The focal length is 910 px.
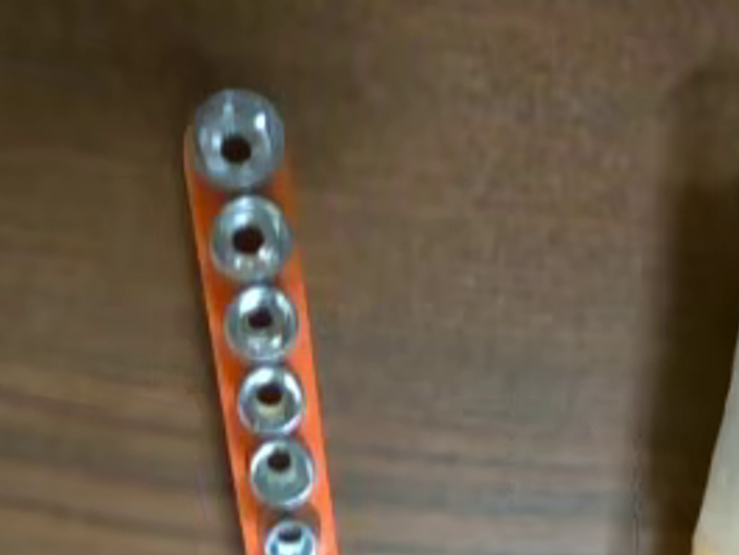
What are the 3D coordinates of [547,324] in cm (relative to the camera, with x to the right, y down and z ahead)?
(3.4, 1.0, 18.1)

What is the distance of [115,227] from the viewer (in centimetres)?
16.7

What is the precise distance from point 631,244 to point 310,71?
71mm

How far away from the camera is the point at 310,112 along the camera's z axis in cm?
17.3

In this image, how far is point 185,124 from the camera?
0.17 metres

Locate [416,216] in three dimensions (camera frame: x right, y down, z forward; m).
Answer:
(0.009, -0.011, 0.176)

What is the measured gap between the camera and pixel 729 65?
18.6 centimetres

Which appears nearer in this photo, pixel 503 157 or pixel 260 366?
pixel 260 366

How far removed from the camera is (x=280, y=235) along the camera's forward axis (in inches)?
6.15

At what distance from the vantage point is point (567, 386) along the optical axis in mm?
181

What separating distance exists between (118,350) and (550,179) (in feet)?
0.29

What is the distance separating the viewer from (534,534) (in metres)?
0.18

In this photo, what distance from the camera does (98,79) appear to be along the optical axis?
6.56 inches

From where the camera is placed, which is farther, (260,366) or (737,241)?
(737,241)

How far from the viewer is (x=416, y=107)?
176 millimetres

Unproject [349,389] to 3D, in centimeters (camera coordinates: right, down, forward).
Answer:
(-0.4, 2.2, 17.4)

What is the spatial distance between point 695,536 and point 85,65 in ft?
0.47

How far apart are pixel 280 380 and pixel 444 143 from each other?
0.187ft

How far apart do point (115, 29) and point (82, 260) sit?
4.3 cm

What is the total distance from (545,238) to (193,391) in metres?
0.07
